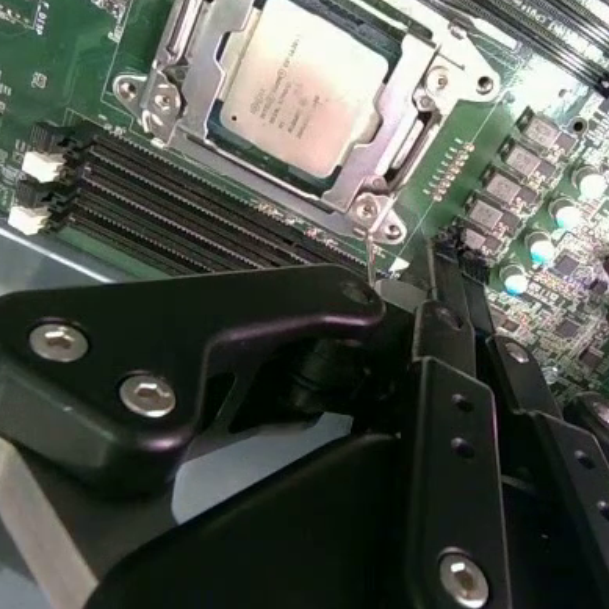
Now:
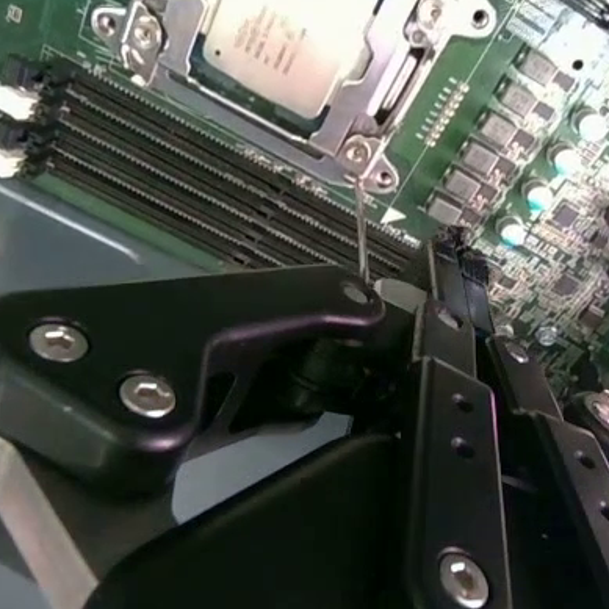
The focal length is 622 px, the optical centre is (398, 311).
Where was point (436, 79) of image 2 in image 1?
[442, 140]
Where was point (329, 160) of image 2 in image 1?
[340, 215]
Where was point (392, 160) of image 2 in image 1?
[400, 214]
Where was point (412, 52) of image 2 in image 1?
[420, 116]
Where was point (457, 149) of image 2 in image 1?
[463, 204]
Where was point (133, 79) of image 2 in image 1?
[153, 141]
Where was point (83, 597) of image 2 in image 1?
on the gripper
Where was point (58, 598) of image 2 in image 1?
on the gripper
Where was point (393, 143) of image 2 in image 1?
[402, 199]
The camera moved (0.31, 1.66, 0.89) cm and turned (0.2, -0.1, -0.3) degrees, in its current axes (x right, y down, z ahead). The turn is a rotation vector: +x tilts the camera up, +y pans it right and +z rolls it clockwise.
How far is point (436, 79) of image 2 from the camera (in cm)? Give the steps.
Match in image 1: (442, 140)
Lens distortion: small
With the camera's turn undone = (442, 140) rotated by (-0.2, 0.1, 0.3) degrees = (444, 143)
Shift in y = 143 - 79 = 64 px
Pixels from centre = 143 - 311 = -168 px
Depth = (focal length · move down - pixels from centre · move ahead) / shift = (622 · 1.66 - (-168) · 0.89) / 64 = (1032.52 - (-149.52)) / 64 = 1182.04 / 64 = 18.5 cm
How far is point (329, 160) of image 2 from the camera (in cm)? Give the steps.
Match in image 1: (340, 215)
Lens distortion: small
With the camera's turn undone = (340, 215) rotated by (-0.2, 0.1, 0.3) degrees = (342, 217)
Shift in y = 217 - 160 = 57 px
Pixels from centre = 217 - 311 = -94 px
Depth = (focal length · move down - pixels from centre · move ahead) / shift = (622 · 1.66 - (-94) · 0.89) / 57 = (1032.52 - (-83.66)) / 57 = 1116.18 / 57 = 19.6 cm
